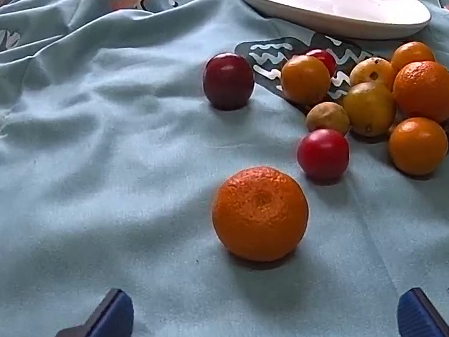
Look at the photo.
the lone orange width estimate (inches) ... 1.8
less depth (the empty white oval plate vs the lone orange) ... lone orange
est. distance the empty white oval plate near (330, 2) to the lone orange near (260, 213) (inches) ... 16.0
